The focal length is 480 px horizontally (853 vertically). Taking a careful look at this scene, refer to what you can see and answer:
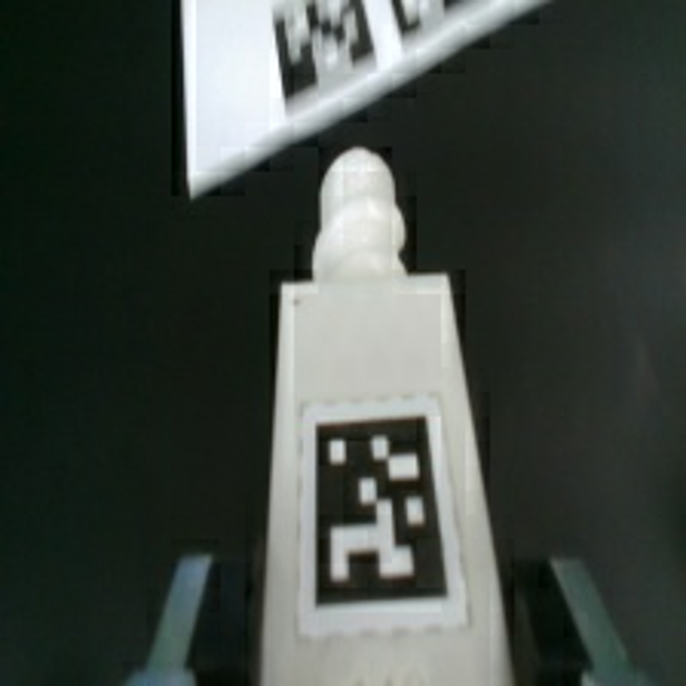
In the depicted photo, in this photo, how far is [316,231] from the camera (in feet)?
0.728

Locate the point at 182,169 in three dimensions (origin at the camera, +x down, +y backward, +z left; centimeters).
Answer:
(-5.0, -25.7, 8.8)

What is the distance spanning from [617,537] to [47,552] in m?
0.212

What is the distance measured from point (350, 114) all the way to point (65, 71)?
7.82 inches

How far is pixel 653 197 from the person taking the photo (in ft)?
0.623

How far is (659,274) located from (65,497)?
9.44 inches

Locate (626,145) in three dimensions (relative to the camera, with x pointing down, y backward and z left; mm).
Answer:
(-45, -201, -115)

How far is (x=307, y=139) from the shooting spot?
0.244 m

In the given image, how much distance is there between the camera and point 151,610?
17.9 cm

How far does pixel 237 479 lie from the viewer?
0.189 m

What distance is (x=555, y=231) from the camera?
0.194 meters

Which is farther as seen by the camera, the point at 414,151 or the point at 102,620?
the point at 414,151

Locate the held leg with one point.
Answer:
[365,353]

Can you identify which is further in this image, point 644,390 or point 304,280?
point 304,280

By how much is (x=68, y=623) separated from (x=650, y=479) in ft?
0.684

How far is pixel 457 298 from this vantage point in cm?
19.4

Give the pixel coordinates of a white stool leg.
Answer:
(375, 399)

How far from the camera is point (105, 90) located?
0.973 feet

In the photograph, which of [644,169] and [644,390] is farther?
[644,169]
